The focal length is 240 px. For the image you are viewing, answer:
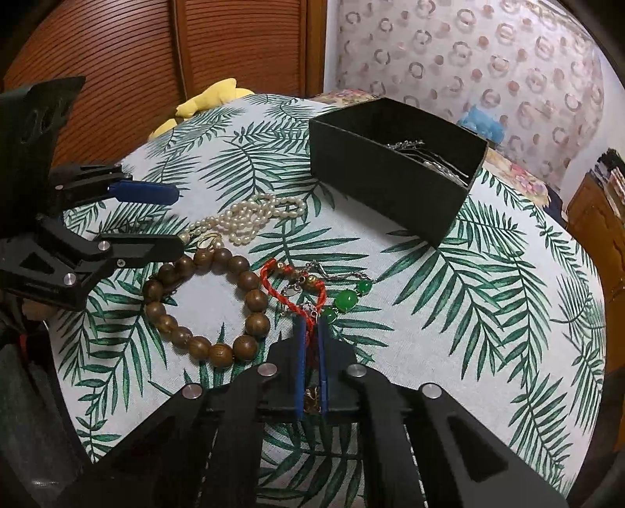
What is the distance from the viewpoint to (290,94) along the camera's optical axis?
3.611ft

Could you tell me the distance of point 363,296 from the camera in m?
0.141

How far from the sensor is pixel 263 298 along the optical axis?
12.9cm

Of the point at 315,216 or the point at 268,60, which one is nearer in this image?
the point at 315,216

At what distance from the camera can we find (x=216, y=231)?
170mm

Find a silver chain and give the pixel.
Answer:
(332, 278)

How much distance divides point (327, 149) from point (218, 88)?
0.650 m

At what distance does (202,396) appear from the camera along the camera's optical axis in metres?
0.063

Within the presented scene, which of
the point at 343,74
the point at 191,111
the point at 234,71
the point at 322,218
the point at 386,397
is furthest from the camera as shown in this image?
the point at 343,74

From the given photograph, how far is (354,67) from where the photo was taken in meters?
1.627

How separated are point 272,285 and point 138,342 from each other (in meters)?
0.100

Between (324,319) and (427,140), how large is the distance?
222 mm

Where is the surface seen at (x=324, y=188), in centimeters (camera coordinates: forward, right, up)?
(20.0, 1.2, 6.4)

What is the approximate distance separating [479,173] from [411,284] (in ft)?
0.703

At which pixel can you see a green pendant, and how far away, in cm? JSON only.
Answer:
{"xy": [346, 301], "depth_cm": 14.0}

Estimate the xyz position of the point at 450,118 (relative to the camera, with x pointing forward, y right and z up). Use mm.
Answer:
(1454, 1134, 1179)

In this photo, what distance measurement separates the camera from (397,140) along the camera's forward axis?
0.236 m

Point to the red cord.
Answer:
(296, 291)

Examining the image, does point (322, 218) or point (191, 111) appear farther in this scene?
point (191, 111)

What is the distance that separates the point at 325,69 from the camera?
1.777 meters
